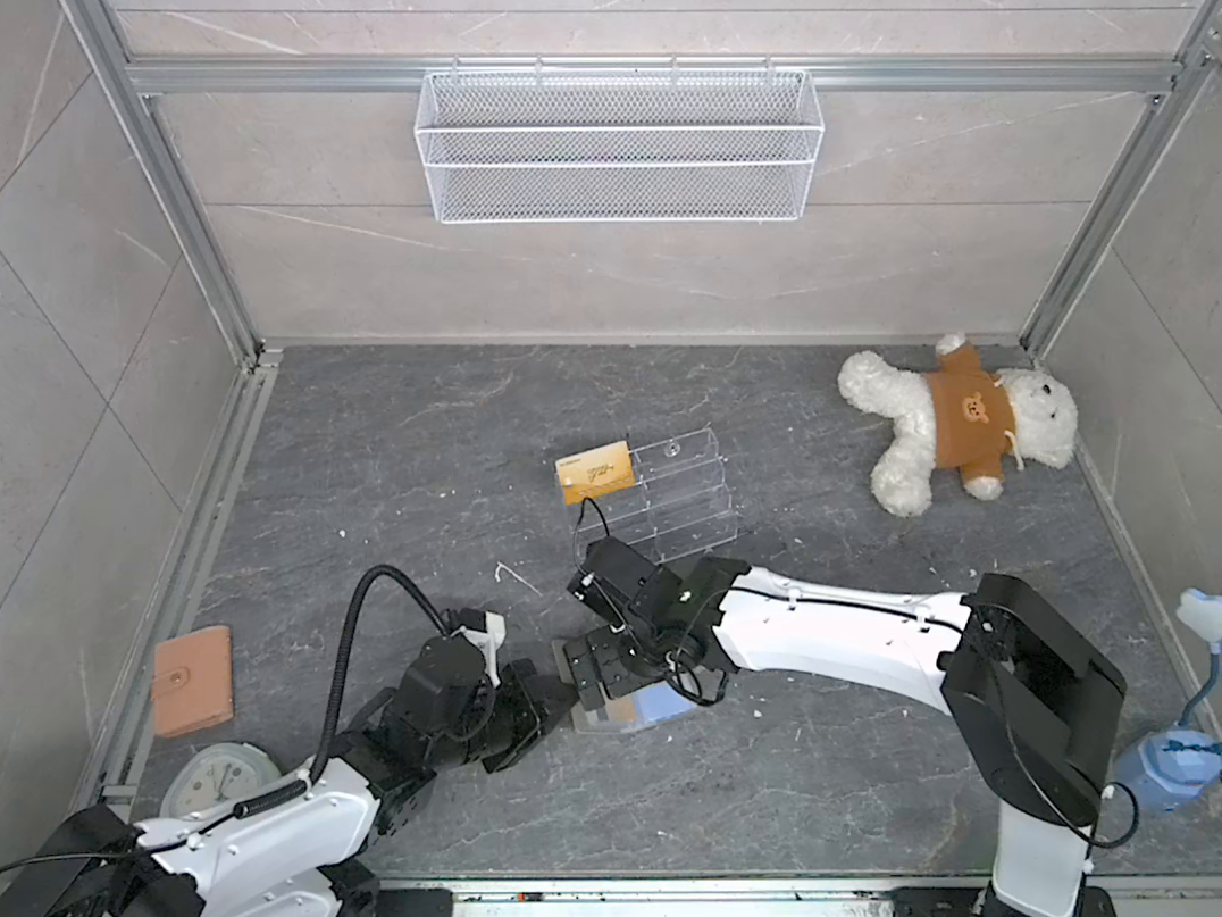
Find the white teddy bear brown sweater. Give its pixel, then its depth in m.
(971, 424), 1.045 m
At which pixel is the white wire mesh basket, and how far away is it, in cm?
(479, 159), 90.0 cm
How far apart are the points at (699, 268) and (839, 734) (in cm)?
63.5
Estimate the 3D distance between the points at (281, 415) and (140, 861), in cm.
75.9
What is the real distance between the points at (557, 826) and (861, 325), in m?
0.826
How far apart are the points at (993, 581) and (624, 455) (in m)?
0.516
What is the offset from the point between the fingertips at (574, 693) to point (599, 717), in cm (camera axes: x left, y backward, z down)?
-2.6, 0.5, 2.3
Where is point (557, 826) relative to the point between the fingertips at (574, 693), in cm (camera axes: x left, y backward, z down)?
1.5, 3.9, 11.8
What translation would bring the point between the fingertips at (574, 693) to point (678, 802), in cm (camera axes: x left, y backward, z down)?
-10.6, 2.3, 10.1
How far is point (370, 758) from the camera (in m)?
0.660
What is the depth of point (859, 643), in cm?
53.5
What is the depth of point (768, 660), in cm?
60.6
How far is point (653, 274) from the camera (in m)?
1.180
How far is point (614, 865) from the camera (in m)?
0.792
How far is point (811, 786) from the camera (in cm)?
83.8
